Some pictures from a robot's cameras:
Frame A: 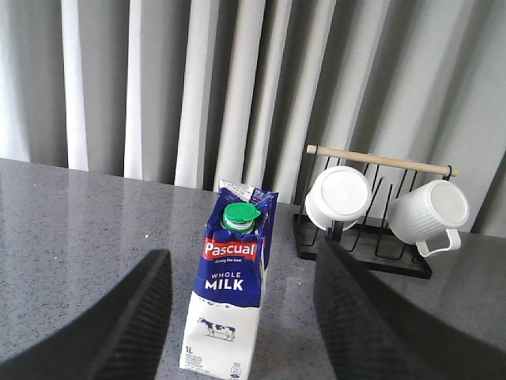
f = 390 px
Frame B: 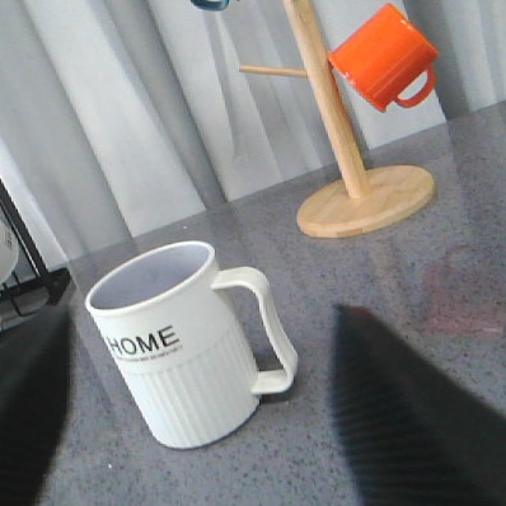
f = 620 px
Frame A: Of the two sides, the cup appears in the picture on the right.
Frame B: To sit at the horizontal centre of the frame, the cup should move right.
